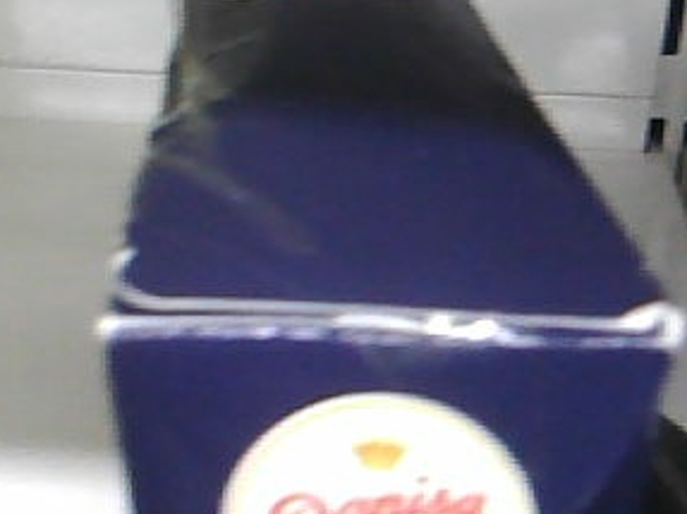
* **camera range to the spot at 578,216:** 9.4 cm.
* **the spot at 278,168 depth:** 10.0 cm.
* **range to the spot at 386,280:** 8.6 cm.
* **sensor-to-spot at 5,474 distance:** 24.8 cm.
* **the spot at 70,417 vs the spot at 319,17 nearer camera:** The spot at 319,17.
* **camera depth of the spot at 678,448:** 11.2 cm.
